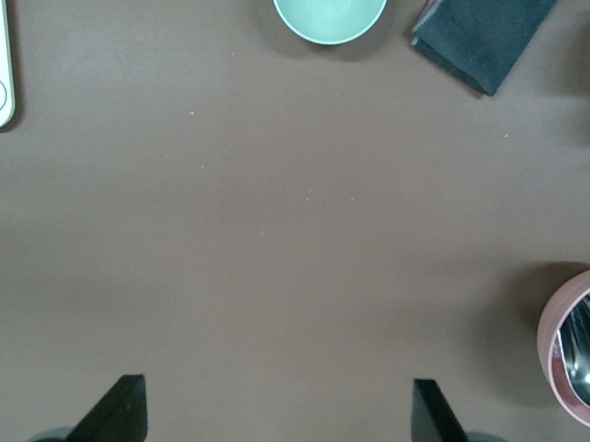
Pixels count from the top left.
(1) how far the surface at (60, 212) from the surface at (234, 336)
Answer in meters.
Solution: about 0.266 meters
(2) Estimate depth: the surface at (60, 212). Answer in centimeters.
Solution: about 56.8 centimeters
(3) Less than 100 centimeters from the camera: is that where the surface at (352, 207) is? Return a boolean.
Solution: true
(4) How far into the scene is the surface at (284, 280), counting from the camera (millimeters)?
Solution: about 571 millimeters
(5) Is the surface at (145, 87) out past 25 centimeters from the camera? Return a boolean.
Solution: true
